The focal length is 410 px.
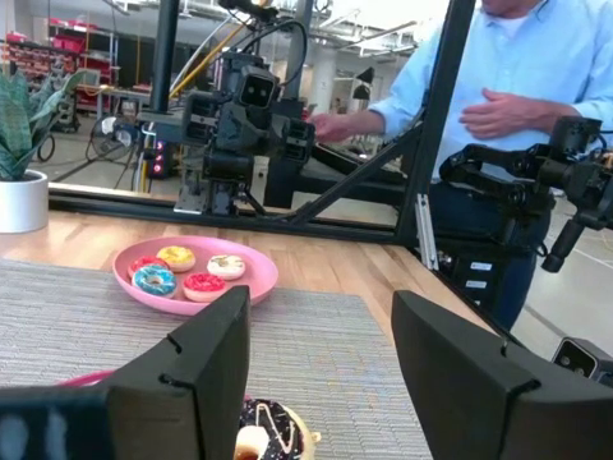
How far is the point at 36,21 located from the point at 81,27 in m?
0.404

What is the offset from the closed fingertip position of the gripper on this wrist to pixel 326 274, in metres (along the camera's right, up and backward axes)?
(0.024, -0.047, -0.528)

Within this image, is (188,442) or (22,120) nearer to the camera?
(188,442)

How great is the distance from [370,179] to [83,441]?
2.747 feet

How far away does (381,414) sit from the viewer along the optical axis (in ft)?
1.222

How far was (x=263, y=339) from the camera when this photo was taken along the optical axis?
17.69 inches

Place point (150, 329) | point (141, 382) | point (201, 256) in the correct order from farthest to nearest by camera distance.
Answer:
point (201, 256)
point (150, 329)
point (141, 382)

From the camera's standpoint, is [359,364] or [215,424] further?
[359,364]

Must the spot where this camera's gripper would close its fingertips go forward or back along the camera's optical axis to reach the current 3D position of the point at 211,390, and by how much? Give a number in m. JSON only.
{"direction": "back", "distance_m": 0.037}

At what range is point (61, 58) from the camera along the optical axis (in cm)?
362.3

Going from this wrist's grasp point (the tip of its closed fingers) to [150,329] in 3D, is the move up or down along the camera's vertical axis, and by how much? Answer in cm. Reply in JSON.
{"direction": "down", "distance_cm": 8.4}

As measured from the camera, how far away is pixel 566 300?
2.504 m

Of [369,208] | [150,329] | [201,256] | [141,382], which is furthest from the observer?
[369,208]

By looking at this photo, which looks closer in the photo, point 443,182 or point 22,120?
point 22,120

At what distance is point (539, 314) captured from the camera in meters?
2.232

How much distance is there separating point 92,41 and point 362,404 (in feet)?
14.284

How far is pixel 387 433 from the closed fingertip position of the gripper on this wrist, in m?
0.293

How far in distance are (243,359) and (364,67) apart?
417.1 cm

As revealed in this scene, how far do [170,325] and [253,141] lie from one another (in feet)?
0.919

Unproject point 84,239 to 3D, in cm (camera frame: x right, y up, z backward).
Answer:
(-33.0, -1.4, -60.0)

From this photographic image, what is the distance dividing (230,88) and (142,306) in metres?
0.305

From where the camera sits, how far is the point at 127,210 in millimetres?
718

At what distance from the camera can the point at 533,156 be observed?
0.763m

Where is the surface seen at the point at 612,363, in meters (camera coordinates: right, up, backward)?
(0.295, -0.129, -0.406)

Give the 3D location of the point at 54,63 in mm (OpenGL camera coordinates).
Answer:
(-2263, 1494, -3598)

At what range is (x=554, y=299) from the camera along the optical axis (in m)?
2.473

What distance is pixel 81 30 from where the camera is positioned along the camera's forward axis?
3.681 meters
